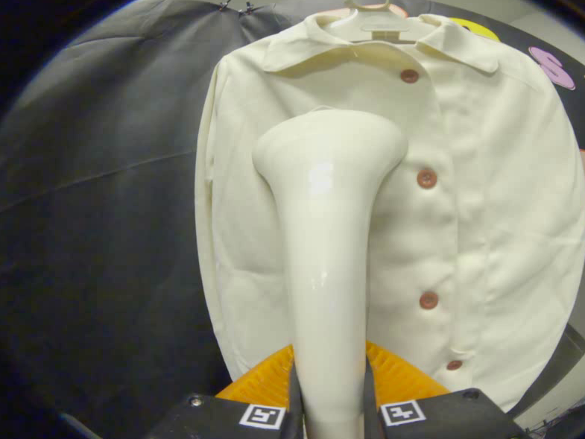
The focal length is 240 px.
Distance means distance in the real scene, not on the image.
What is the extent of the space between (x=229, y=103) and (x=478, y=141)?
223 millimetres

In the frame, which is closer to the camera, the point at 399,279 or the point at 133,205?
the point at 399,279

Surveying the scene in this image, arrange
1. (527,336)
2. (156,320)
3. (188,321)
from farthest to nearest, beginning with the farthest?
1. (188,321)
2. (156,320)
3. (527,336)

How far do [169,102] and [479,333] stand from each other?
0.583 m

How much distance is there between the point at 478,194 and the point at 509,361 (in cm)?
19.2

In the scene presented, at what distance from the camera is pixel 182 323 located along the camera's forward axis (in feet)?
1.108

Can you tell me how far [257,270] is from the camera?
0.196 metres

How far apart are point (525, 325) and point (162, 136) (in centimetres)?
56.5

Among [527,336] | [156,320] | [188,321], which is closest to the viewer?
[527,336]

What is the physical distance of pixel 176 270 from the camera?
352 mm

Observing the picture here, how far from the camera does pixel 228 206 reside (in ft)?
0.672

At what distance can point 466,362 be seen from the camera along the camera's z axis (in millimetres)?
138

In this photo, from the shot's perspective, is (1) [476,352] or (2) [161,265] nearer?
(1) [476,352]

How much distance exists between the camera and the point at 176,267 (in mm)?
354

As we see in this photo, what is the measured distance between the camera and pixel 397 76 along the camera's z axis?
0.155 meters

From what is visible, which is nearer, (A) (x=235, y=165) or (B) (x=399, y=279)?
(B) (x=399, y=279)

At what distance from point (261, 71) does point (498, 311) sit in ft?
1.084

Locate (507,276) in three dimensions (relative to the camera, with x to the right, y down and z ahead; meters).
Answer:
(0.167, 0.047, 0.132)

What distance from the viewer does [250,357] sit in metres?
0.201

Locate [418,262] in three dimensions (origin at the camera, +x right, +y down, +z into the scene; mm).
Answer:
(91, 35, 158)

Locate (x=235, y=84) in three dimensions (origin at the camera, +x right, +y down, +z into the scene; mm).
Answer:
(-65, -158, 209)

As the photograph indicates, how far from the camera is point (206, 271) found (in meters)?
0.240

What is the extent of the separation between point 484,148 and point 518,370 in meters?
0.253
